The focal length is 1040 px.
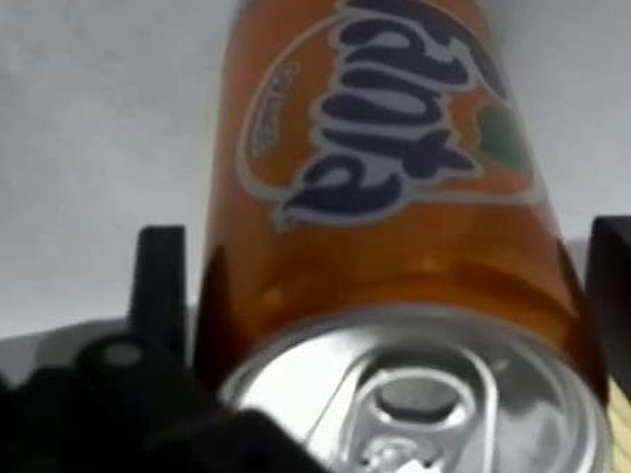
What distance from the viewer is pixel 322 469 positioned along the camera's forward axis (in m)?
0.092

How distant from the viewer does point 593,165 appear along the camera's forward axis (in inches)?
9.42

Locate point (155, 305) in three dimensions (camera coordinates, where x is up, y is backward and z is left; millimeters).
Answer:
(-9, -135, 21)

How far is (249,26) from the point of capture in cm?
19.9

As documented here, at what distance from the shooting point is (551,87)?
0.742 feet

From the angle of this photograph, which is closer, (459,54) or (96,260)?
(459,54)

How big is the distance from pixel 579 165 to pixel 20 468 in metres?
0.162

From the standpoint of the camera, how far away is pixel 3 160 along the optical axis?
235 mm

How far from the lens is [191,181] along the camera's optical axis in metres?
0.240

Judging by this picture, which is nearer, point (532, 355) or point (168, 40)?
point (532, 355)

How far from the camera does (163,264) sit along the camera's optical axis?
14.6 centimetres

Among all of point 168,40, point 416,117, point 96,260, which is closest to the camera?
point 416,117

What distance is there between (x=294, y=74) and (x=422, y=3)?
3.2 centimetres

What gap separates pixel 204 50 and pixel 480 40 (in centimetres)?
6.1

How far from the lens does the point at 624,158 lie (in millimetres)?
238

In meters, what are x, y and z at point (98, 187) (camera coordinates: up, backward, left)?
(0.012, -0.241, 0.051)

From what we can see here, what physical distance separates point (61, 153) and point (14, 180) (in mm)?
14

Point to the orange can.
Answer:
(393, 191)
